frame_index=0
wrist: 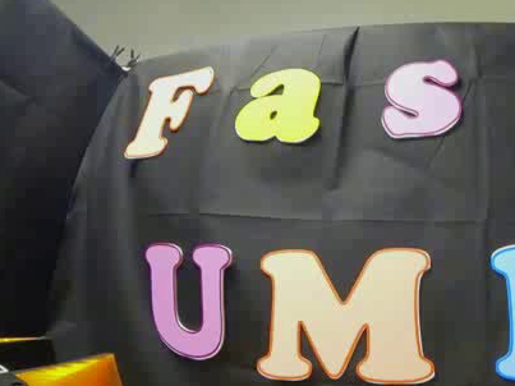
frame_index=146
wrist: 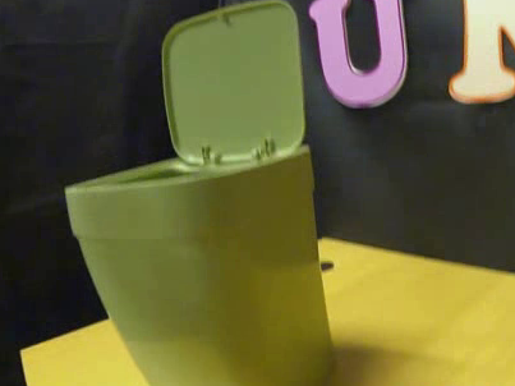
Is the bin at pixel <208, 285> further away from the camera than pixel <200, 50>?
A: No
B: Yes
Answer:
A
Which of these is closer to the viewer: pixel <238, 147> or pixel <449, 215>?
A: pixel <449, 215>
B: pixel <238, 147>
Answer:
B
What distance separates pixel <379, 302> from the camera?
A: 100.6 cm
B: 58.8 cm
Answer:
B
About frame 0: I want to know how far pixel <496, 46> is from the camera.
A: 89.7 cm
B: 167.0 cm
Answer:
A
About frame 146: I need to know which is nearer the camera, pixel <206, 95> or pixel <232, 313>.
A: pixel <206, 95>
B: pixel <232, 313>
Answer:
B
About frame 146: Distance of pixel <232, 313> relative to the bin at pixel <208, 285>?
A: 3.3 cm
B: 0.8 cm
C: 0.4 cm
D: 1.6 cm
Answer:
A
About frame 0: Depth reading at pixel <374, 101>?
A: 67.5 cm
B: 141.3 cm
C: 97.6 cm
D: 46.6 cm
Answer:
C
